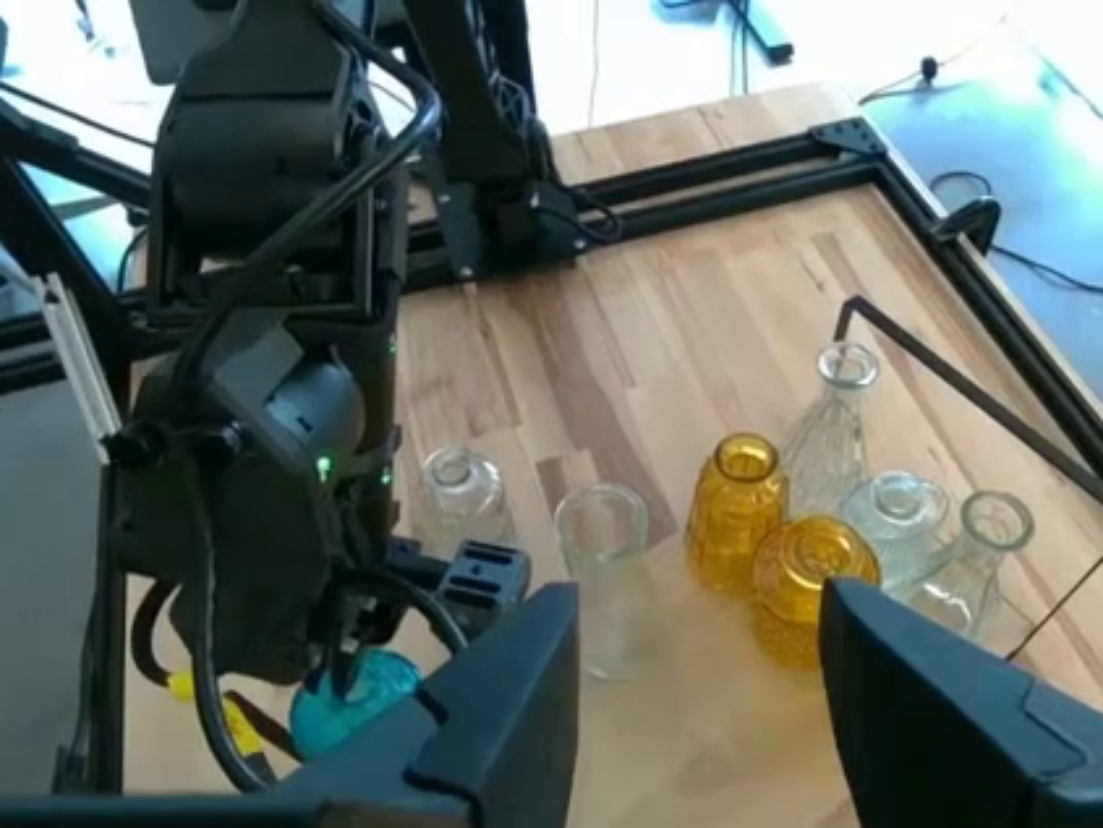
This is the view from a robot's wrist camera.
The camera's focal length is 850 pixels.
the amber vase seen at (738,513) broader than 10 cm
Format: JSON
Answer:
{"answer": false}
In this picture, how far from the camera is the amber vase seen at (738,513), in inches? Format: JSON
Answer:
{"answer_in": 19.4}
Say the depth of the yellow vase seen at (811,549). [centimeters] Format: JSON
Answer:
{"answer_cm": 46.7}
